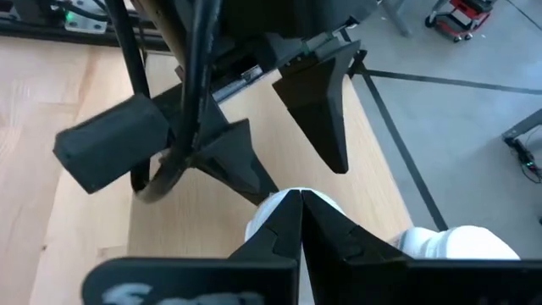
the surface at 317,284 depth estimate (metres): 0.079
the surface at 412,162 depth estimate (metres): 1.607
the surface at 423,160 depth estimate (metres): 1.644
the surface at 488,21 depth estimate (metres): 3.038
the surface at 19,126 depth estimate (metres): 0.305
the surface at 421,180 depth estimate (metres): 1.551
